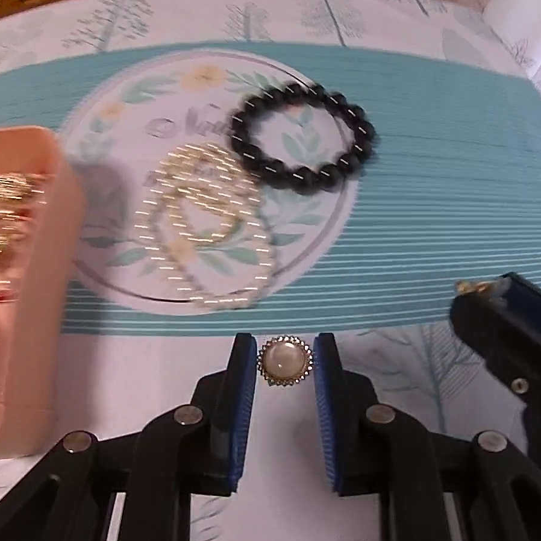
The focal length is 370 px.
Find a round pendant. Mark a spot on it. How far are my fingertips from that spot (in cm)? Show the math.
Where the fingertips would meet: pixel (286, 339), depth: about 13.1 cm
Round pendant: pixel (284, 355), depth: about 11.9 cm
Forward = object depth - fingertip depth = 11.9 - 13.1 = -1.2 cm
Right of the fingertips: about -0.1 cm
Down from the fingertips: about 0.2 cm
Distance = sqrt(forward^2 + right^2 + down^2) = sqrt((-1.2)^2 + (-0.1)^2 + 0.2^2) = 1.2 cm
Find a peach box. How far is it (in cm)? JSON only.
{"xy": [12, 426], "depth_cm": 11.1}
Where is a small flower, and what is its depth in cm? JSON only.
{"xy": [210, 75], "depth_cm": 25.0}
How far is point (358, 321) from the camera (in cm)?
18.3
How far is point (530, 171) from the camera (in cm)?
24.5
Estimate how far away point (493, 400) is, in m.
0.169
